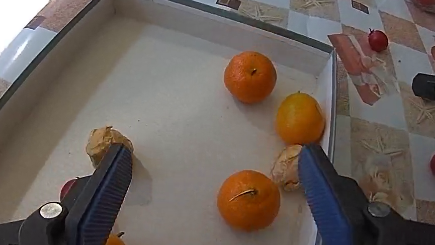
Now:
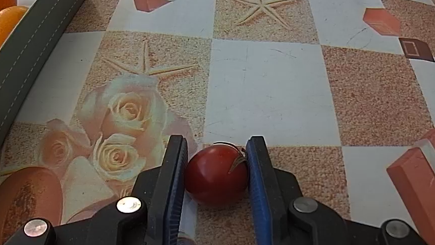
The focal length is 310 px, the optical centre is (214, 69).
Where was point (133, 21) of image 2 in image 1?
[364, 111]
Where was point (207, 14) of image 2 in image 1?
[401, 113]
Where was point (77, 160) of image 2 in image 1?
hidden
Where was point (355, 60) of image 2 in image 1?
out of view
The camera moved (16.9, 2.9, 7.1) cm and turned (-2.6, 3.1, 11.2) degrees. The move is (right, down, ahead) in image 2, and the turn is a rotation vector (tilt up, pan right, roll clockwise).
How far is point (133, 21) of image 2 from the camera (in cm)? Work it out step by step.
In image 1: (364, 111)
Lens distortion: too large to triangulate
Depth by eye ≈ 18.1 cm
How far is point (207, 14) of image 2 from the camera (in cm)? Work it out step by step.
In image 1: (401, 113)
Lens distortion: too large to triangulate
Depth by eye ≈ 18.9 cm
